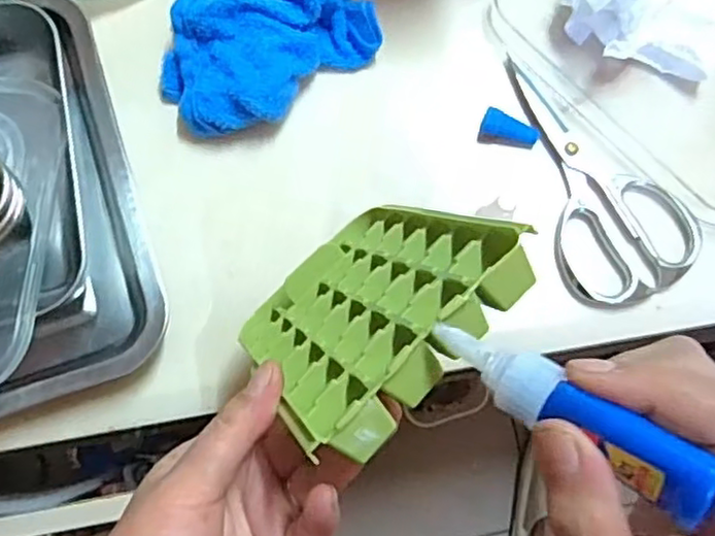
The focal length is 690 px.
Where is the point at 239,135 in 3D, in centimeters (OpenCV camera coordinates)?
(-7.8, -8.8, 46.2)

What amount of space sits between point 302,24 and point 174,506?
0.314m

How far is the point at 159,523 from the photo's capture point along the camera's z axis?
25.7 centimetres

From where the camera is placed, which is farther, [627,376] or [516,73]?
[516,73]

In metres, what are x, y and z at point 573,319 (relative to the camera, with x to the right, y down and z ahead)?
(0.137, 0.032, 0.432)

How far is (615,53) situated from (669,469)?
1.157 feet

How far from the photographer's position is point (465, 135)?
46.8 centimetres

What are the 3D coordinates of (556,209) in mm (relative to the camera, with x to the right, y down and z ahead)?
(131, -38, 447)

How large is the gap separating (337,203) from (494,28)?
0.555 feet

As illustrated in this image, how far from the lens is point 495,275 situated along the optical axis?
0.251 metres

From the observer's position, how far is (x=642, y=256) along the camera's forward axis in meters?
0.435

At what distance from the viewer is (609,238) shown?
439 millimetres

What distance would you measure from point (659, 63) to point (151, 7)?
1.167 ft

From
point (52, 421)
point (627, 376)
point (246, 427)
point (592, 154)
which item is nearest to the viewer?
point (627, 376)

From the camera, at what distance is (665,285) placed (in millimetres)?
432

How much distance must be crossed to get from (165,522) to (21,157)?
25.7cm

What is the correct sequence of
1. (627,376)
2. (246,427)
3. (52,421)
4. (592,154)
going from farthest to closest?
(592,154) → (52,421) → (246,427) → (627,376)

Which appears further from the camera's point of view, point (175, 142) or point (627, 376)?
point (175, 142)

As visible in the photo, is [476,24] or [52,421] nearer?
[52,421]

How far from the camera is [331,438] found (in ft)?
0.776

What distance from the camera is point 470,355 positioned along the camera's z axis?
0.227 metres

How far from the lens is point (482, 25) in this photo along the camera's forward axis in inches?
18.91

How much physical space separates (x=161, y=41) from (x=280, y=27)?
0.309 ft
